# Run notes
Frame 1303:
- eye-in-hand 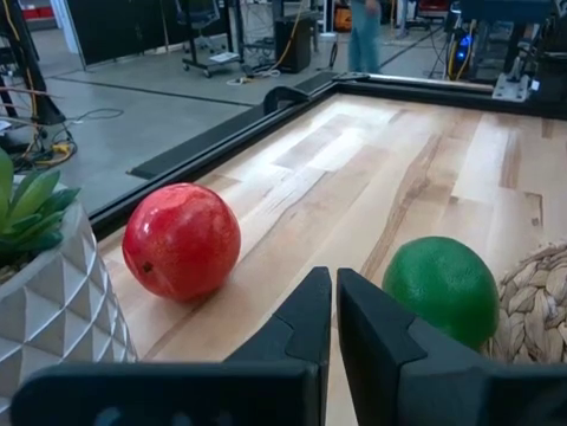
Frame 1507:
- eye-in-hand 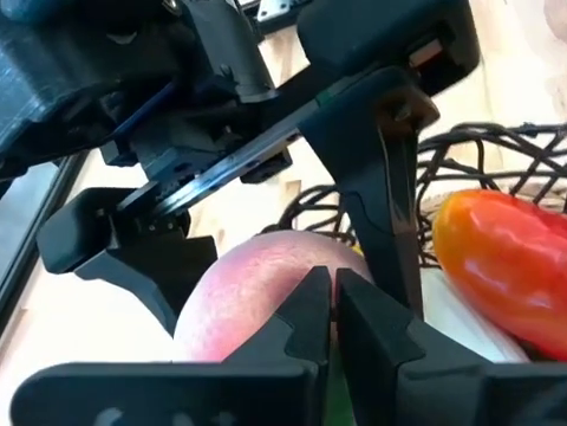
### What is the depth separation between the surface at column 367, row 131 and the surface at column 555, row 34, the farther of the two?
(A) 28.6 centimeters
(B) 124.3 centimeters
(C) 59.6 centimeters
(A)

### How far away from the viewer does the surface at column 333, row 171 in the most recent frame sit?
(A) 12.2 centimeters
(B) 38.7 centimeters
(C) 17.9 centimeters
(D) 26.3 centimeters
(A)

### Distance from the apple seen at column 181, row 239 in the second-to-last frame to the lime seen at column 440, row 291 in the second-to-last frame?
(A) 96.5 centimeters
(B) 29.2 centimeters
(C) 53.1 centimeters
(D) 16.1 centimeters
(D)

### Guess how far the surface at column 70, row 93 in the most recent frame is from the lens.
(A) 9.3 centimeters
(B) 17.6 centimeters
(A)

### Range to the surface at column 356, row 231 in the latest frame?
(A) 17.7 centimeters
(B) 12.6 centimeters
(B)

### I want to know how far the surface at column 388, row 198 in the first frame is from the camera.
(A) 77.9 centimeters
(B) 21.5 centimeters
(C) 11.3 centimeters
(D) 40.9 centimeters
(D)

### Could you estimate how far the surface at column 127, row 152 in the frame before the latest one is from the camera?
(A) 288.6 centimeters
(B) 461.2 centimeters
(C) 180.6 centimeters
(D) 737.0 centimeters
(A)

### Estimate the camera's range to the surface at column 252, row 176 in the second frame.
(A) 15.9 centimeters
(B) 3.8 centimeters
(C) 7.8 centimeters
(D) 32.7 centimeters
(A)

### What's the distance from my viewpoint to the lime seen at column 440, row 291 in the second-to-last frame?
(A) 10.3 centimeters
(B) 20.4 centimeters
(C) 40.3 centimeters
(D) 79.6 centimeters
(B)

